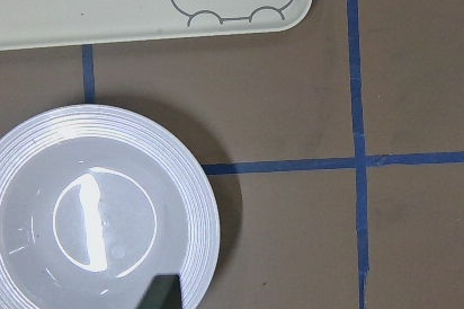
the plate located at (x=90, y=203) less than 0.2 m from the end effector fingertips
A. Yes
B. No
B
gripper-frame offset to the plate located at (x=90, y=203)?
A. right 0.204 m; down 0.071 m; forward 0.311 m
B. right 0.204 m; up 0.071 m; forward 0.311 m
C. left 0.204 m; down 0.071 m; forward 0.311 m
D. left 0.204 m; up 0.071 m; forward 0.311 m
C
